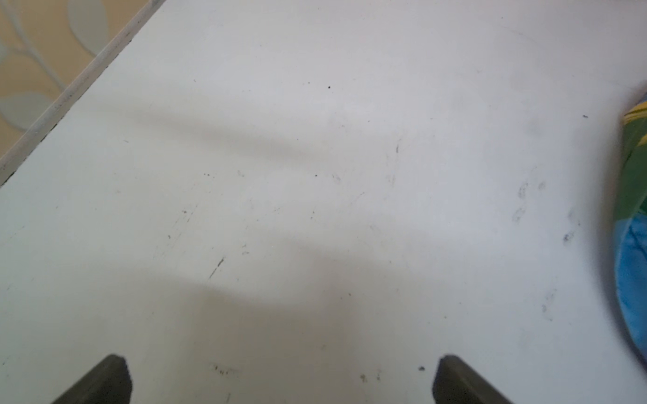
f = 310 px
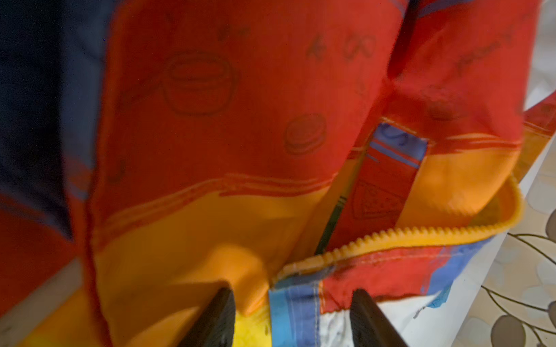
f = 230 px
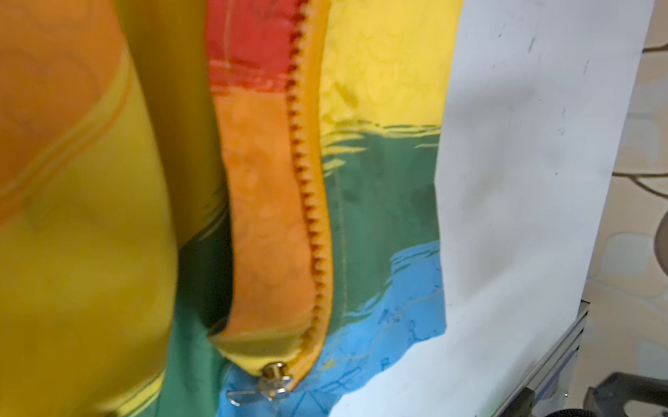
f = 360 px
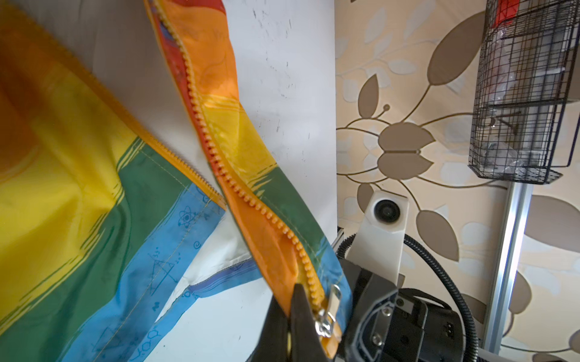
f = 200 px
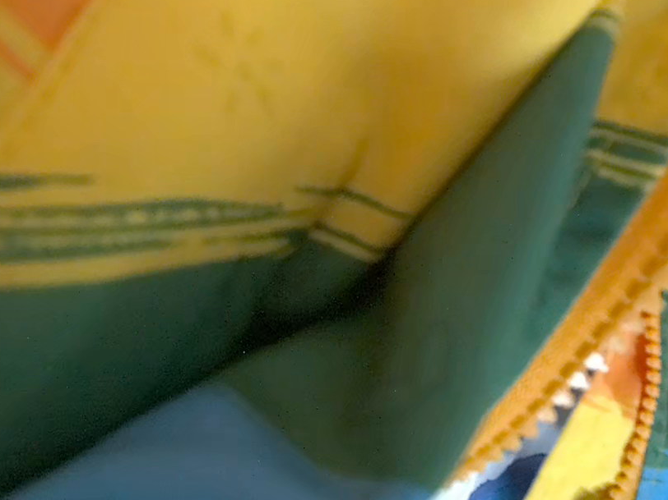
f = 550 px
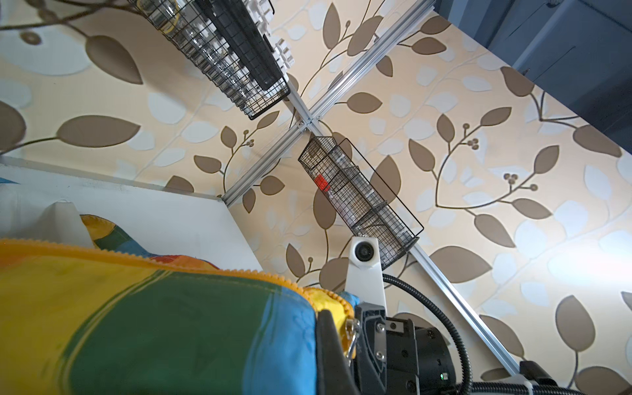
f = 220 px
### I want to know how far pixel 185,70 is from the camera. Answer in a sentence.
Relative to the camera, pixel 185,70 sits at a depth of 0.430m.

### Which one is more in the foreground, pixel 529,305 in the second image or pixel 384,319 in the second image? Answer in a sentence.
Of pixel 529,305 in the second image and pixel 384,319 in the second image, the one in front from the camera's view is pixel 384,319 in the second image.

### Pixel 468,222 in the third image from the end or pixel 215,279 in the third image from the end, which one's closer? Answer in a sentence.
Of pixel 215,279 in the third image from the end and pixel 468,222 in the third image from the end, the camera is closer to pixel 215,279 in the third image from the end.

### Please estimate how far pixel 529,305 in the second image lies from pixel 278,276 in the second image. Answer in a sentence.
The distance of pixel 529,305 in the second image from pixel 278,276 in the second image is about 0.726m.

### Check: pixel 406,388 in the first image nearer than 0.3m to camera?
yes

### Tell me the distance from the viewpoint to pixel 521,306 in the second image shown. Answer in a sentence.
Pixel 521,306 in the second image shown sits 0.483m from the camera.

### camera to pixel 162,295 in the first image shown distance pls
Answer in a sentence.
Looking through the camera, pixel 162,295 in the first image shown is about 0.147m away.

